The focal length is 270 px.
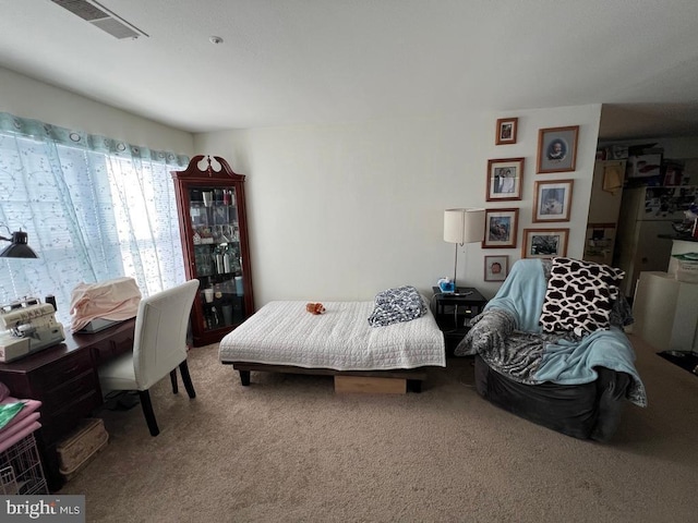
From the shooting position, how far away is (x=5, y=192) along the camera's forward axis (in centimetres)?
166

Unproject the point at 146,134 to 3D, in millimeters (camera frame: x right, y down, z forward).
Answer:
(-1952, -1226, 2615)

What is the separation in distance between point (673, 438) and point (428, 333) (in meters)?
1.53

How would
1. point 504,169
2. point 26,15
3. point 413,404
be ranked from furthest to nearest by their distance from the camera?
point 504,169 → point 413,404 → point 26,15

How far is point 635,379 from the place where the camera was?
1.50m

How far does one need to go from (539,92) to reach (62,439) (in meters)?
3.98

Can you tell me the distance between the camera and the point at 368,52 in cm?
158

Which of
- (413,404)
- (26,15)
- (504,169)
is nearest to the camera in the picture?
(26,15)

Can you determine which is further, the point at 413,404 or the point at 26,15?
the point at 413,404

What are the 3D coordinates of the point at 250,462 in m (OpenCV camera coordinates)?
(-0.58, 1.18, 1.59)

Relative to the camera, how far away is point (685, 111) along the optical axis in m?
2.58

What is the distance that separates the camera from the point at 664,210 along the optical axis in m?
3.60

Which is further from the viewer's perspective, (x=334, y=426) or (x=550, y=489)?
(x=334, y=426)

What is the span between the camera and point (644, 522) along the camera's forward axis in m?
1.23

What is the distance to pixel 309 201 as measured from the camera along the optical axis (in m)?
3.06

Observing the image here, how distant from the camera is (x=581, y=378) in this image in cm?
160

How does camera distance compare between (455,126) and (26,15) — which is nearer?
(26,15)

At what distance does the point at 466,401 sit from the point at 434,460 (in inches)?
24.0

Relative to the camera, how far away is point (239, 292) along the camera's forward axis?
3.22m

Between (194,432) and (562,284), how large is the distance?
9.61 feet

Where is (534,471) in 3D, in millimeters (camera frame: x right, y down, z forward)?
(1014, 1144, 1478)

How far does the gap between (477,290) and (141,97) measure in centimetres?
347

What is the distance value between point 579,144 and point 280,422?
3.50 metres
